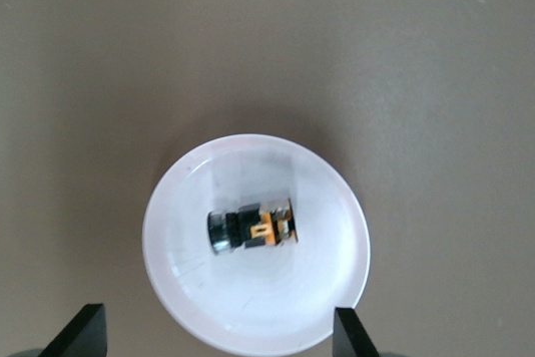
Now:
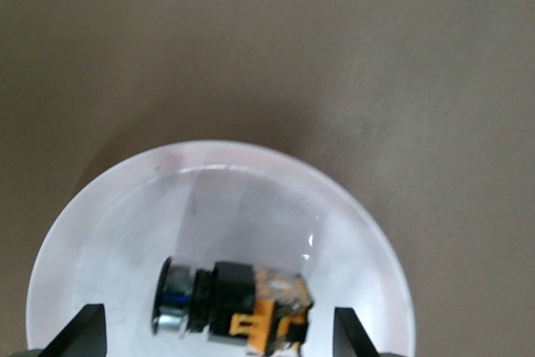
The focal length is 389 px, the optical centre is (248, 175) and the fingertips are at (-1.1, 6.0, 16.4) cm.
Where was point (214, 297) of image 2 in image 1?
[239, 223]
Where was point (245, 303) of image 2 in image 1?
[255, 219]
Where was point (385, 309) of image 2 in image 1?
[341, 197]
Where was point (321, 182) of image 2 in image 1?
[278, 141]
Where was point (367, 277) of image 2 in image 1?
[325, 184]
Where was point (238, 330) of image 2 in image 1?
[257, 234]
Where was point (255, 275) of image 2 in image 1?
[261, 205]
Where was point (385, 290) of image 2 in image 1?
[336, 186]
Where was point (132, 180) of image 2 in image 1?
[177, 180]
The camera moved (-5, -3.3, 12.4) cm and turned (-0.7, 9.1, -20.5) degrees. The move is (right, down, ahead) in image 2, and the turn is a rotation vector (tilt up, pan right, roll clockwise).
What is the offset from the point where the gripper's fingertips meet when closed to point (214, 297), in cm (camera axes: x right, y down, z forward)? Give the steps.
Same point in image 1: (239, 223)
Lens distortion: small
Corrected for the turn = (239, 223) rotated by (0.7, -9.1, 20.5) degrees = (162, 202)
Shift in y = 202 − 297 = -95 px
Pixels from centre = 202 − 175 = 27 px
Depth = (focal length × move down − pixels from centre × move ahead) / shift = (389 × (-3.3) − 27 × 12.4) / (-95) = (-1283.7 − 334.8) / (-95) = -1618.5 / (-95) = 17.0 cm
Right of the camera = (x − centre x) × depth / focal length = (214 − 248) × 17.0 / 389 = -1.5 cm
Down from the camera = (y − centre y) × depth / focal length = (297 − 175) × 17.0 / 389 = 5.3 cm
From the fingertips = (right, down, depth) − fingertips = (-1.5, 5.3, 17.0) − (-1.1, 6.0, 16.4) = (-0.4, -0.7, 0.6) cm
Is that point where the fingertips would close? maybe
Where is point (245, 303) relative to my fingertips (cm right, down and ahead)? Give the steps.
Same point in image 1: (255, 219)
Lens distortion: small
Corrected for the turn = (255, 219) rotated by (0.7, -9.1, 20.5) degrees = (179, 203)
Shift in y = 203 − 303 = -100 px
Pixels from centre = 203 − 175 = 28 px
Depth = (focal length × move down − pixels from centre × move ahead) / shift = (389 × (-3.3) − 28 × 12.4) / (-100) = (-1283.7 − 347.2) / (-100) = -1630.9 / (-100) = 16.3 cm
Right of the camera = (x − centre x) × depth / focal length = (245 − 248) × 16.3 / 389 = -0.1 cm
Down from the camera = (y − centre y) × depth / focal length = (303 − 175) × 16.3 / 389 = 5.4 cm
From the fingertips = (right, down, depth) − fingertips = (-0.1, 5.4, 16.3) − (-1.1, 6.0, 16.4) = (1.0, -0.6, -0.1) cm
Is that point where the fingertips would close? yes
